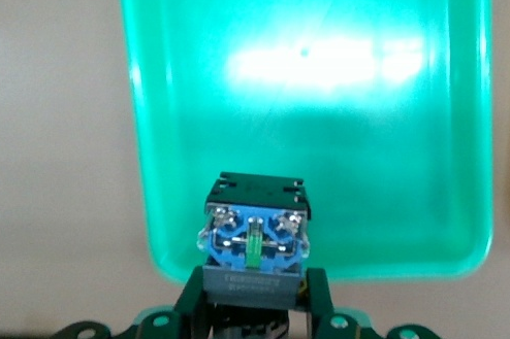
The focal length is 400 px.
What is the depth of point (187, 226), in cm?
32.2
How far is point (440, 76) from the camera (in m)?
0.291
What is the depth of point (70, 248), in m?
0.337
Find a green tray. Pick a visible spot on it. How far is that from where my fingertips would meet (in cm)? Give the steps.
Where the fingertips would meet: at (262, 292), depth: about 16.4 cm
Green tray: at (400, 22), depth: about 28.8 cm
Ahead = object depth - fingertip depth = 28.8 - 16.4 = 12.4 cm
Right of the fingertips: about 9.1 cm
Down from the fingertips: about -15.0 cm
Total distance = sqrt(ahead^2 + right^2 + down^2) = sqrt(12.4^2 + 9.1^2 + (-15.0)^2) = 21.5 cm
